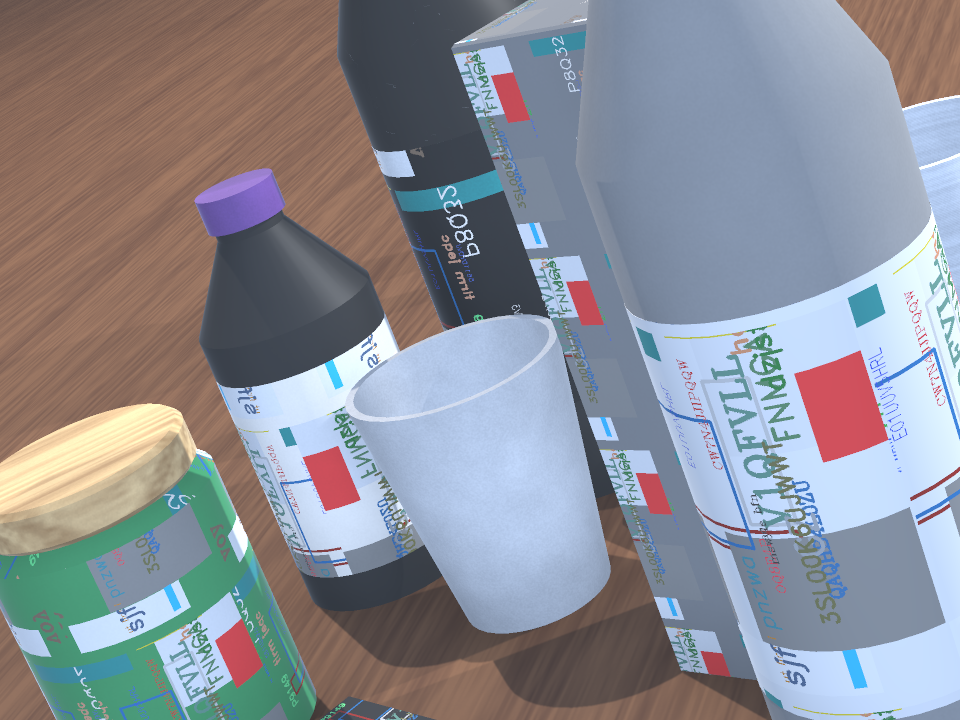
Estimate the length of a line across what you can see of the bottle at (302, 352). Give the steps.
Physical span: about 16.6 cm
Edge pixels: (231, 178), (402, 597)
Apparent span = sqrt((402 - 231)^2 + (597 - 178)^2) = 453 px
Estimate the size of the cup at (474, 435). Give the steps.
Physical span: about 11.0 cm
Edge pixels: (437, 334), (544, 624)
Apparent span = sqrt((544 - 437)^2 + (624 - 334)^2) = 309 px
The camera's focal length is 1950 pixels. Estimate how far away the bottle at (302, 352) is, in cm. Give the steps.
Depth = focal length * physical span / apparent span = 1950 * 16.6 / 453 = 71.5 cm
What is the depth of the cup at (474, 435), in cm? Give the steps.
Depth = focal length * physical span / apparent span = 1950 * 11.0 / 309 = 69.4 cm
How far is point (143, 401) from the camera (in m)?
1.059
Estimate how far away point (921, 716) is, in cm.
46.8
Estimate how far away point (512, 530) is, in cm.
64.5
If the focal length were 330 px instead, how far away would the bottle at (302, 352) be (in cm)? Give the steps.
Depth = focal length * physical span / apparent span = 330 * 16.6 / 453 = 12.1 cm
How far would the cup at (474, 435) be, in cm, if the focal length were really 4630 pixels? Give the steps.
Depth = focal length * physical span / apparent span = 4630 * 11.0 / 309 = 164.8 cm
